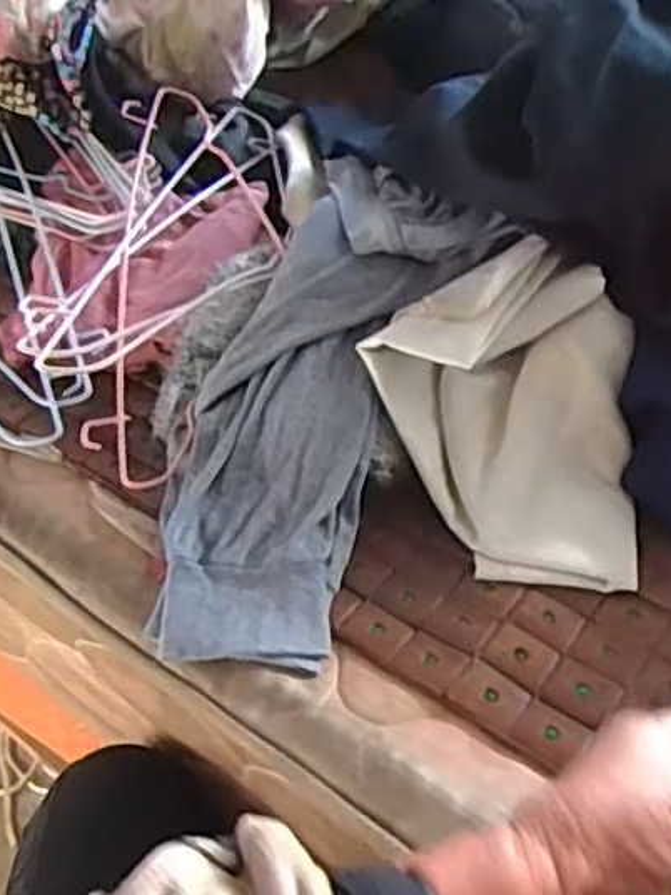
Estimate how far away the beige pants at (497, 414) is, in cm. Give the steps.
Edge pixels: (527, 236), (527, 584)
Actual size ≈ 22.6 cm
Size in pixels = 584 - 236 = 348 px
Focal length ≈ 960 px
Depth = focal length · actual size / size in pixels = 960 · 22.6 / 348 = 62.3 cm
